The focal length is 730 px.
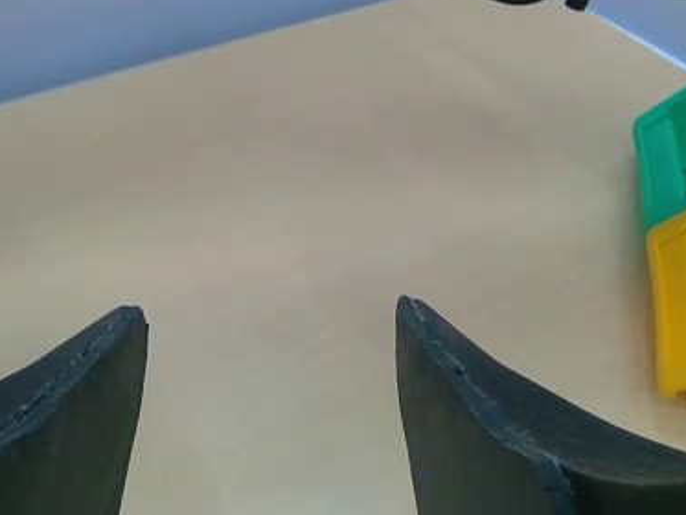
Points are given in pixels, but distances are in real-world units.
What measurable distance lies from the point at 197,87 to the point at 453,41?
243mm

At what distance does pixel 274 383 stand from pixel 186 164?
21.7 cm

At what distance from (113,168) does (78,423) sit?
19.14 inches

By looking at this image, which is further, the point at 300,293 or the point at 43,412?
the point at 300,293

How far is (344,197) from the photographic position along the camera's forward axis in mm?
531

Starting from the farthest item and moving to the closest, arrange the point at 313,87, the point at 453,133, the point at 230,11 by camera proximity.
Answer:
the point at 230,11, the point at 313,87, the point at 453,133

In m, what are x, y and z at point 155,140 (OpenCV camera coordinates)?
(-0.153, -0.095, 0.580)

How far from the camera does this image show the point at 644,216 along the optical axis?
0.47 meters

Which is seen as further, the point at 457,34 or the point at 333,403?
the point at 457,34

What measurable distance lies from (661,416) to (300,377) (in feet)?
0.65

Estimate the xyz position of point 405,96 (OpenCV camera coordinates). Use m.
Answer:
(0.053, -0.138, 0.620)

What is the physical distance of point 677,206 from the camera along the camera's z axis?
1.493 ft

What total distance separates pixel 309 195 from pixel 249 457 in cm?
21.0

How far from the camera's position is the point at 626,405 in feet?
1.35

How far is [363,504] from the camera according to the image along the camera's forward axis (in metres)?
0.37

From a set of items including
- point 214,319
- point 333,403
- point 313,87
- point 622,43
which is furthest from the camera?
point 622,43

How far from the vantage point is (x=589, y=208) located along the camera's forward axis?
1.707ft

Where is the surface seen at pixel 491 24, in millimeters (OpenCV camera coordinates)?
(143, -226, 704)

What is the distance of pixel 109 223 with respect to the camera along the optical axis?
514 millimetres

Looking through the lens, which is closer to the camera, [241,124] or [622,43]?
[241,124]

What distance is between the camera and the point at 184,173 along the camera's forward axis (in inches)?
21.72

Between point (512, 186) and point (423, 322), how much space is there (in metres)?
0.43

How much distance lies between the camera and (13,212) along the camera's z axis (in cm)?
52.3
